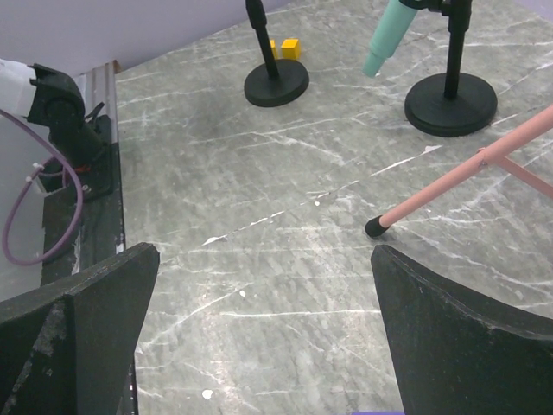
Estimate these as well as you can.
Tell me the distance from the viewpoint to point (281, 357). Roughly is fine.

Relative to the camera, point (281, 357) sits at a depth of 15 in.

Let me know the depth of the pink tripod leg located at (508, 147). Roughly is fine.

The depth at the pink tripod leg located at (508, 147) is 11 in.

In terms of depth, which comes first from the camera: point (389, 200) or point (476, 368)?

Measured from the camera, the closer of point (389, 200) and point (476, 368) is point (476, 368).

